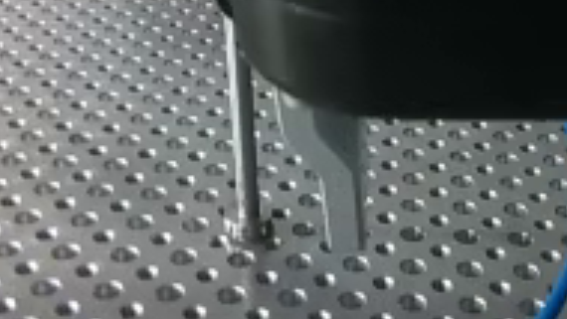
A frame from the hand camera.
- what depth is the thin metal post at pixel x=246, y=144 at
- 316 millimetres.
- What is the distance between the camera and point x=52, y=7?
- 532 millimetres.
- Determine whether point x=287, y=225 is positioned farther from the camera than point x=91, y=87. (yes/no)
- No.
